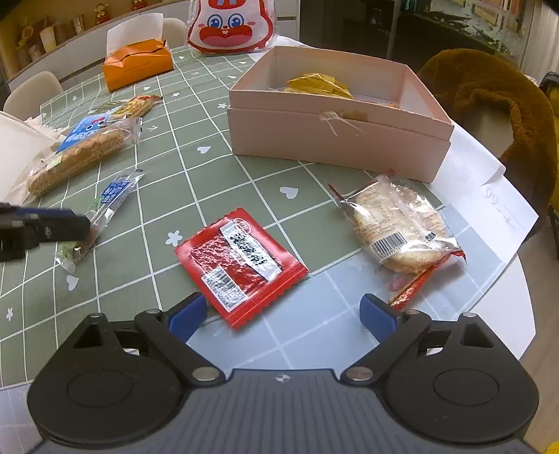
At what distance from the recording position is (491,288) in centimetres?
15.7

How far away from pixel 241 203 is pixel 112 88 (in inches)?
18.67

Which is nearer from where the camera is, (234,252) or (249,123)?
(234,252)

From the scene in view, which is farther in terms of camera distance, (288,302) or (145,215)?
(145,215)

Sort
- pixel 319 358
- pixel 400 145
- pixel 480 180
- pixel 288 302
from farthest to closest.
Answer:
pixel 480 180
pixel 400 145
pixel 288 302
pixel 319 358

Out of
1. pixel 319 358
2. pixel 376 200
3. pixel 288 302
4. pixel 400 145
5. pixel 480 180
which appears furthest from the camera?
pixel 480 180

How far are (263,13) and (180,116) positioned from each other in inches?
14.21

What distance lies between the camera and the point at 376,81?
31.0cm

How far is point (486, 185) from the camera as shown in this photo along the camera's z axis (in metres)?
0.228

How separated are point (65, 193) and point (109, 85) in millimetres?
337

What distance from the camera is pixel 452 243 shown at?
0.518 ft

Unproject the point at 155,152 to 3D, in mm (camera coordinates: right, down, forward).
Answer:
(-138, -91, 251)

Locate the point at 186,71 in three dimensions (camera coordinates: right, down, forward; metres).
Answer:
(-0.190, -0.327, 0.419)

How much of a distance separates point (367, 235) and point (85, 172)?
0.309 metres

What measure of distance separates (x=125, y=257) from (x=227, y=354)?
0.352ft

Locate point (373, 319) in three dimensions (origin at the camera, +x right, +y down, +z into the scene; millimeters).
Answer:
(41, 38, 109)

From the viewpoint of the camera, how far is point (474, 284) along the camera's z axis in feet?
0.524

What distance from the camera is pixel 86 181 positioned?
0.229m

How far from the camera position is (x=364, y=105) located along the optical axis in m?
0.178

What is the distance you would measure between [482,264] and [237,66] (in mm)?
498

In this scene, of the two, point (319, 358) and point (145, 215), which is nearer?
point (319, 358)

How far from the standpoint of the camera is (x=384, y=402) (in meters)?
0.046

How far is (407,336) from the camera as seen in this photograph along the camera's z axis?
71 millimetres
